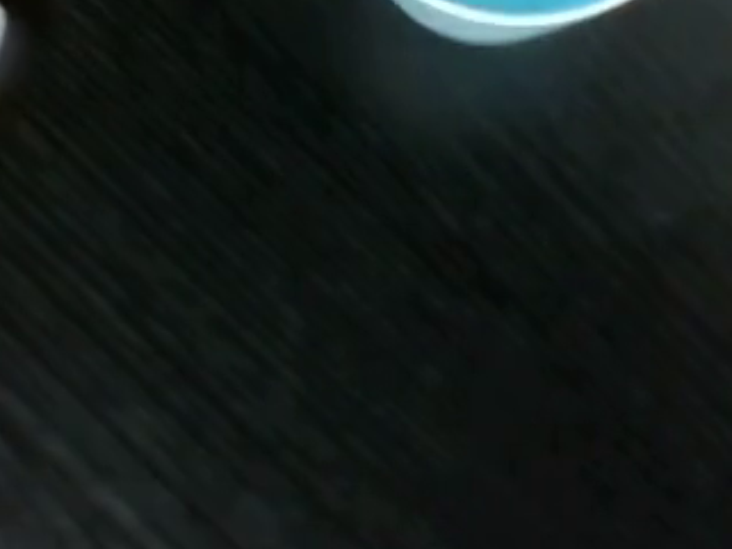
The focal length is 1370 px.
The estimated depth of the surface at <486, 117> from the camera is 12.6 inches.
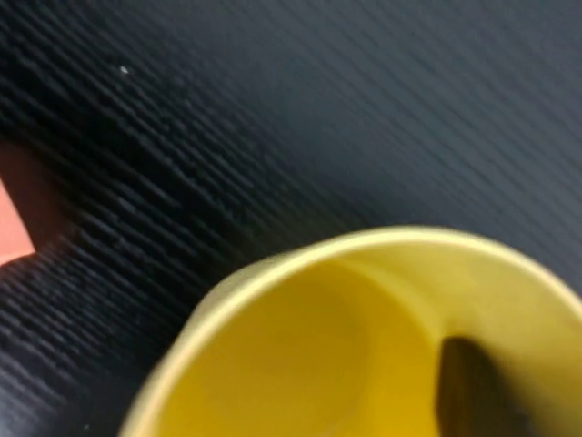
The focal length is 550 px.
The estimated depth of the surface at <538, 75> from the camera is 6.5 inches.
